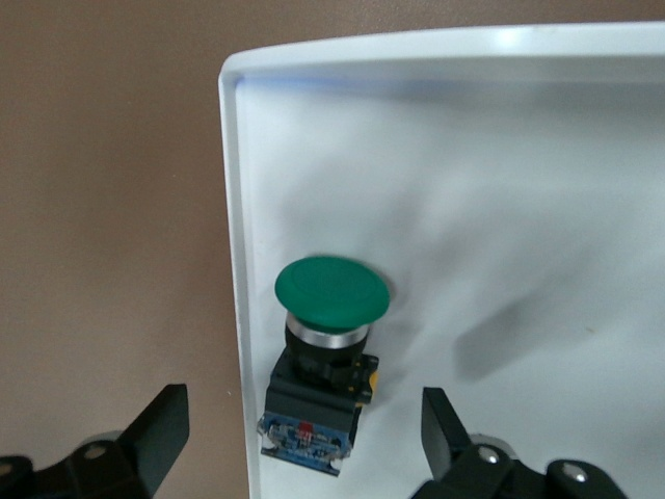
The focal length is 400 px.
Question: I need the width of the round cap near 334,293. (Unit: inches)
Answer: 2.1

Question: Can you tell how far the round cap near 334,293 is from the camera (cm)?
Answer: 19.3

